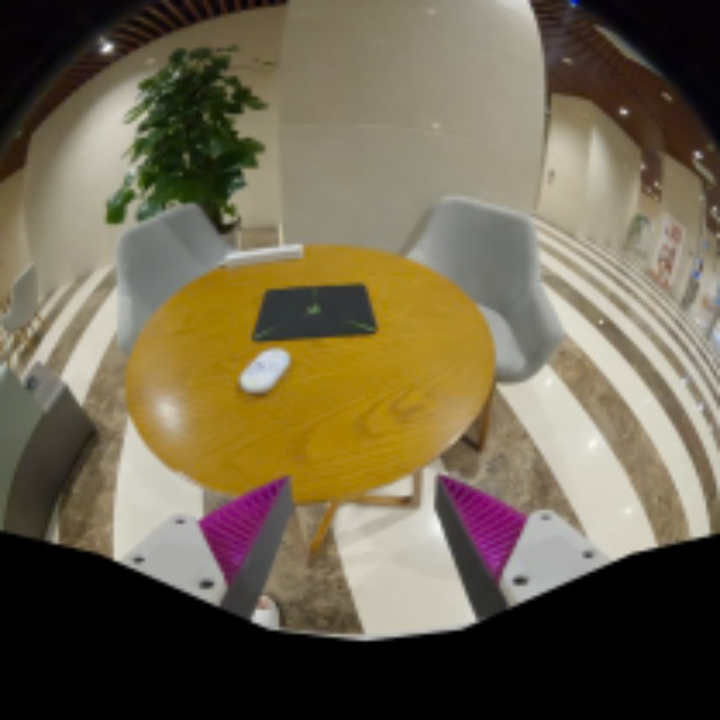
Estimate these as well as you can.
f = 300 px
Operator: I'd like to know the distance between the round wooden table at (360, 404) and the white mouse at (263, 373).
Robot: 16.5 centimetres
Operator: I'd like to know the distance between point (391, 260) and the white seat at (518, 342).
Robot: 64.9 centimetres
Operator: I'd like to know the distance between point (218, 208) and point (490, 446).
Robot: 221.1 centimetres
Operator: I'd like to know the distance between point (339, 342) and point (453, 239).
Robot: 98.4 centimetres
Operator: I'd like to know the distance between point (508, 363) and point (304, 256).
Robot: 81.8 centimetres
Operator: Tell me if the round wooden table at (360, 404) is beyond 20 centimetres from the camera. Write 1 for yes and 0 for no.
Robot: 1
